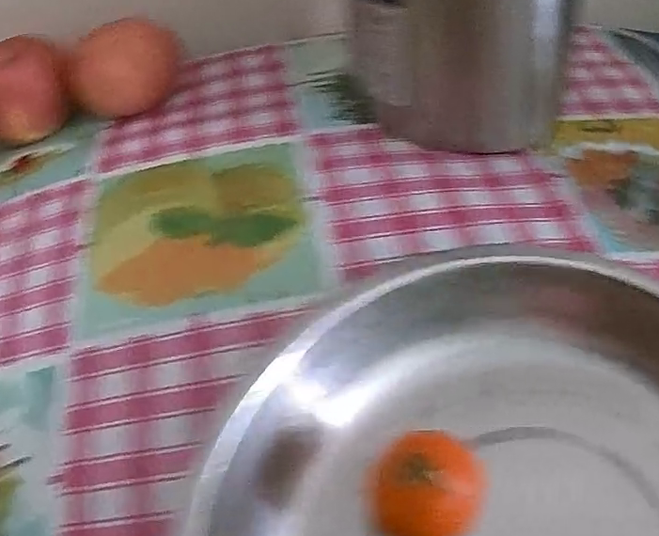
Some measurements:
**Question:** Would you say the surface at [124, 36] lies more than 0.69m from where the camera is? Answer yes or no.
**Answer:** No.

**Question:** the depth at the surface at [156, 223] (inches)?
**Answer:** 11.1in.

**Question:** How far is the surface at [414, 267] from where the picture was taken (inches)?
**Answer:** 8.2in.

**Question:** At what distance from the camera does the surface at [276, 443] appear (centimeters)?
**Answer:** 18.3cm.

